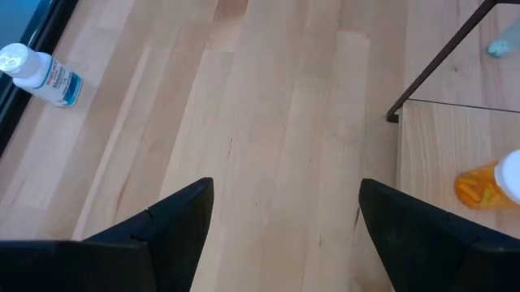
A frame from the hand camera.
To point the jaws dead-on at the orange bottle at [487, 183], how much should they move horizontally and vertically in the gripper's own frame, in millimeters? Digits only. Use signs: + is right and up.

(177, -46)

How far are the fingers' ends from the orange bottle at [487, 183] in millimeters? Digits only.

207

